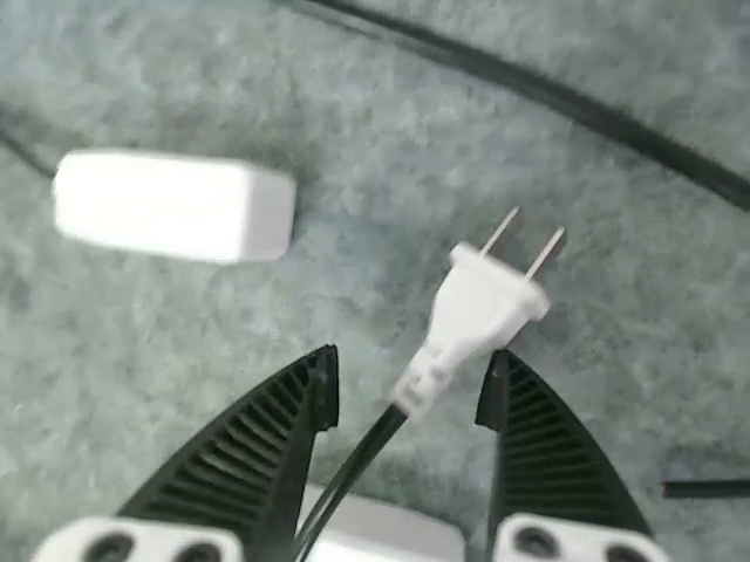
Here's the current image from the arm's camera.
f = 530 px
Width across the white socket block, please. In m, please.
0.022
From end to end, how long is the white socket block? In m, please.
0.056
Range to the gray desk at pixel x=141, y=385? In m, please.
0.151
